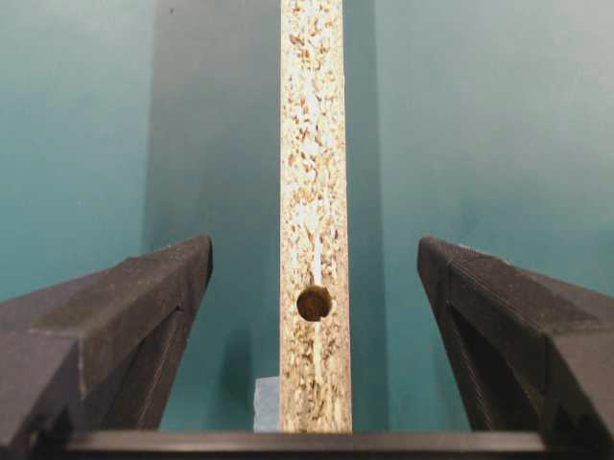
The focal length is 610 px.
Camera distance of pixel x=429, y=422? Approx. 17.8cm
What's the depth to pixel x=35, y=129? Approx. 19.2cm
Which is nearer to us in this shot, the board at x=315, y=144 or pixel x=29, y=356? Pixel x=29, y=356
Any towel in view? No
